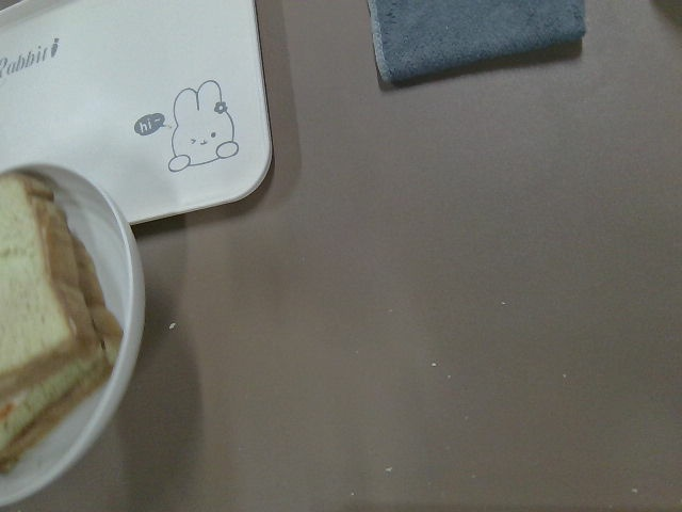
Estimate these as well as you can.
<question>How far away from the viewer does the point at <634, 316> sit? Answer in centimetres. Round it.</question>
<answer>Approx. 27 cm.</answer>
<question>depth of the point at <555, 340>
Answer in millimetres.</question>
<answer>Approx. 280 mm.</answer>
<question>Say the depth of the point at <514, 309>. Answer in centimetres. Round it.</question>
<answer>Approx. 29 cm.</answer>
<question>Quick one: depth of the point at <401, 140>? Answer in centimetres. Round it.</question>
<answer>Approx. 32 cm.</answer>
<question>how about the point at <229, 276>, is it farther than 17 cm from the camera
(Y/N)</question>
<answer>Y.</answer>
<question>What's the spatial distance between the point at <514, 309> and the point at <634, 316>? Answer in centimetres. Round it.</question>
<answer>Approx. 6 cm.</answer>
